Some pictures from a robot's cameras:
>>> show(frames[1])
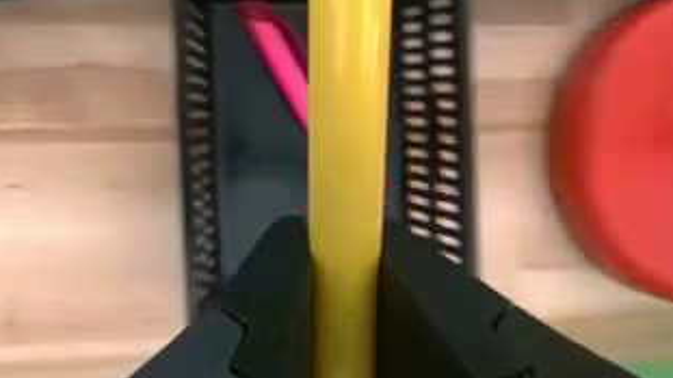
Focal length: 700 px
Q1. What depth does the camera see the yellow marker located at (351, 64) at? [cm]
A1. 8.3 cm

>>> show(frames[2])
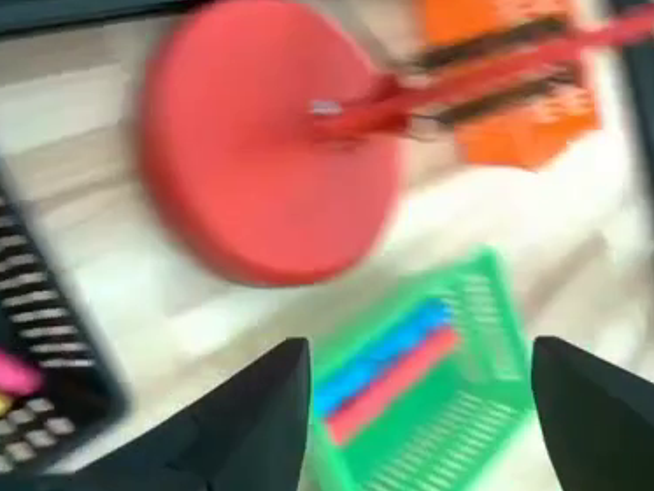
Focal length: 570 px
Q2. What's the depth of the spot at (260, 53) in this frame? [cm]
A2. 27.9 cm

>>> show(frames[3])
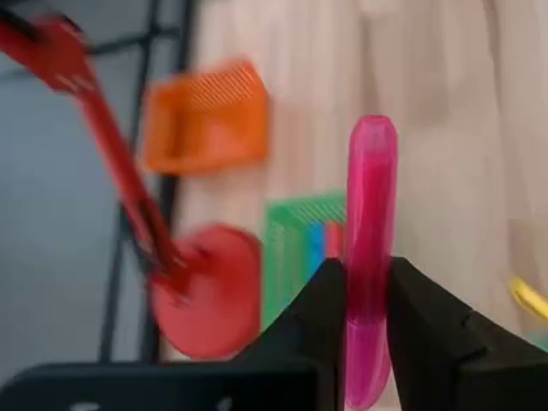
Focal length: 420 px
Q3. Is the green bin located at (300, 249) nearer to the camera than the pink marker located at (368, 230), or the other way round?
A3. the pink marker

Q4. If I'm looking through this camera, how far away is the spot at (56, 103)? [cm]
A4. 233.5 cm

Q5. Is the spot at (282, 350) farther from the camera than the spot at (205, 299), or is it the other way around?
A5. the spot at (205, 299)

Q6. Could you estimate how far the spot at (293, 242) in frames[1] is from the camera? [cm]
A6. 9.5 cm

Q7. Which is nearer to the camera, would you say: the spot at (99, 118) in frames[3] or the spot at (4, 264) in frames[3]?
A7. the spot at (99, 118) in frames[3]

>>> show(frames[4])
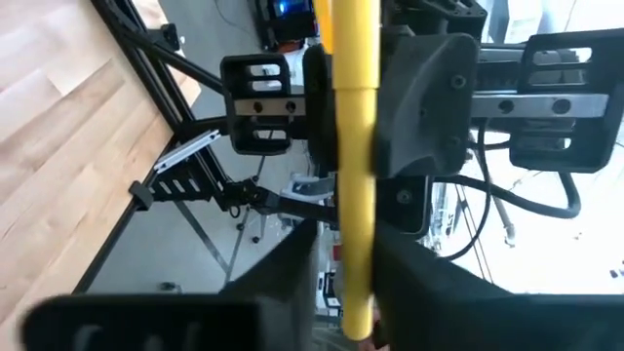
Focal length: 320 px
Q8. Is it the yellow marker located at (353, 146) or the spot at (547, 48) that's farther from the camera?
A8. the spot at (547, 48)

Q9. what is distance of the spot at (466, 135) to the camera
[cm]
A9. 13.3 cm

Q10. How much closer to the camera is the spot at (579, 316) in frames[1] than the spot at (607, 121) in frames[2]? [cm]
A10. 18.6 cm

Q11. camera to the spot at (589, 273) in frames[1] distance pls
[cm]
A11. 34.9 cm

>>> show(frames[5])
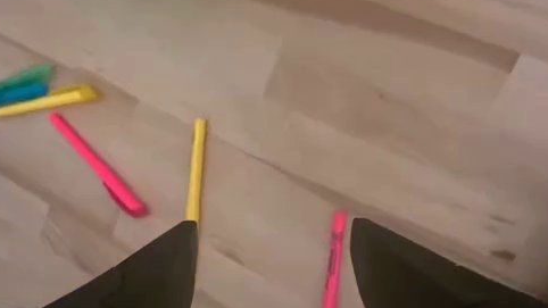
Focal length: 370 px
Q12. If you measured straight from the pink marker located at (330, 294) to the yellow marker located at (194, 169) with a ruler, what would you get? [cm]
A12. 15.1 cm

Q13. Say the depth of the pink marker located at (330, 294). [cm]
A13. 29.5 cm

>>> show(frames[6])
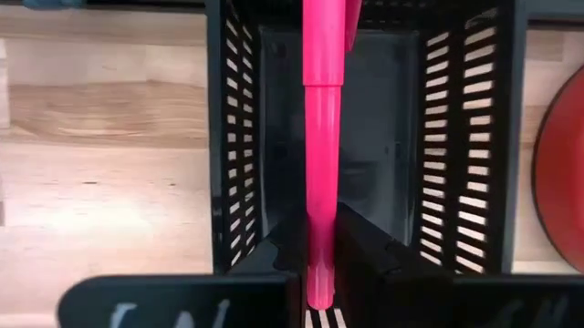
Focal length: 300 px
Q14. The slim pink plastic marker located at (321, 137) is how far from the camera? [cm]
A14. 8.2 cm

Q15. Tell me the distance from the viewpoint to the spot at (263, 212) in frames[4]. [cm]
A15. 88.1 cm

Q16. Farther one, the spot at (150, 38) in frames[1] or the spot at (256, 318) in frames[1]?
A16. the spot at (150, 38) in frames[1]

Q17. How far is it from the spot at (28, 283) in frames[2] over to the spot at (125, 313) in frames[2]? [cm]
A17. 5.7 cm

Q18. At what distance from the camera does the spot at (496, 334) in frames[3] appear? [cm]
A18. 6.2 cm

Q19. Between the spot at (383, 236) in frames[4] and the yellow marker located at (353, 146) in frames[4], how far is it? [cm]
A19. 2.7 cm

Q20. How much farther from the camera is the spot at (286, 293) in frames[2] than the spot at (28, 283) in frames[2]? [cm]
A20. 10.2 cm

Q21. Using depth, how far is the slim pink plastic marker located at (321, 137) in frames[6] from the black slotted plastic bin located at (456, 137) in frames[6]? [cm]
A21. 8.4 cm

